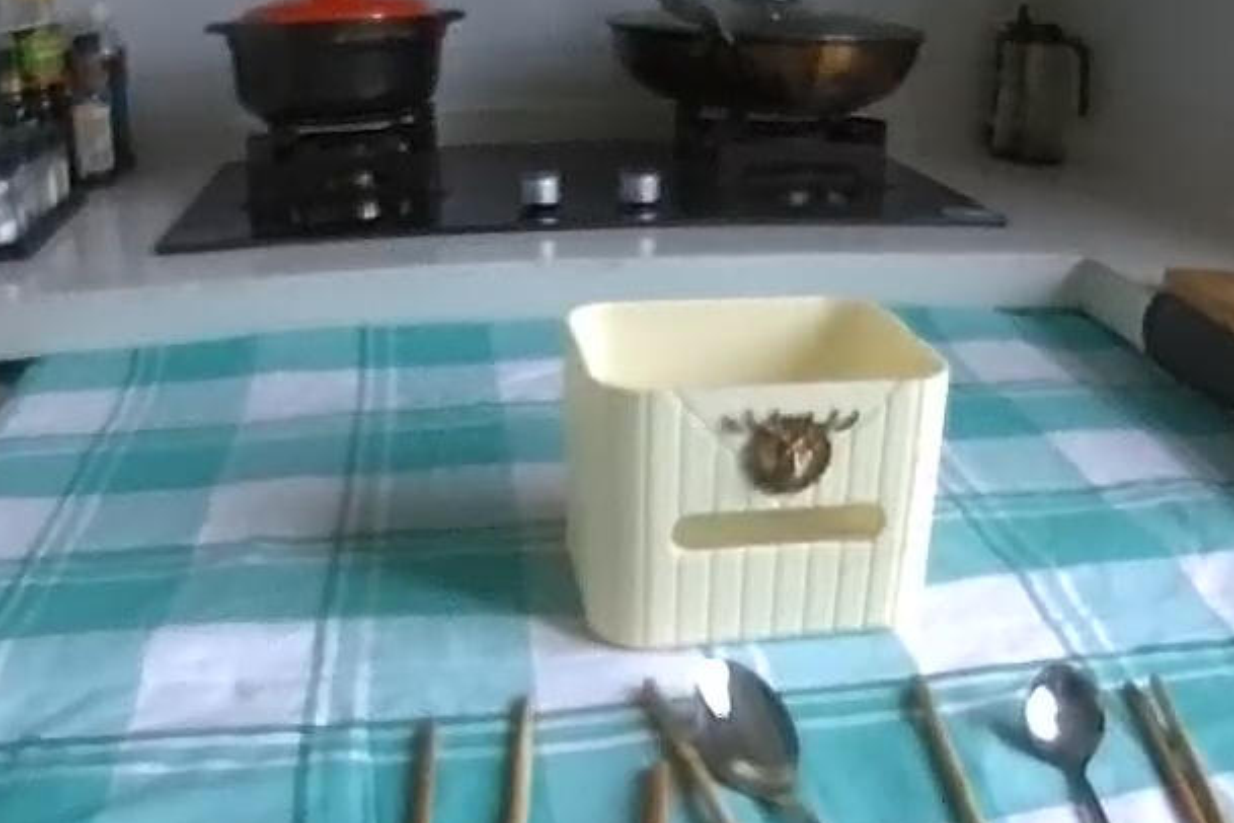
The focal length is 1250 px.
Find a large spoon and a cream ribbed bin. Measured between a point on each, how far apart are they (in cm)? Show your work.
Large spoon: pixel (742, 730), depth: about 48.8 cm
Cream ribbed bin: pixel (752, 446), depth: about 52.8 cm
Gap across the image: about 11.5 cm
Depth gap = 52.8 - 48.8 = 4.0 cm
Total distance = sqrt(gap across the image^2 + depth gap^2) = sqrt(11.5^2 + 4.0^2) = 12.2 cm
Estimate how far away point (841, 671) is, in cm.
55.2
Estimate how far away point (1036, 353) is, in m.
0.941
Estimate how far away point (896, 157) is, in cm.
141.6
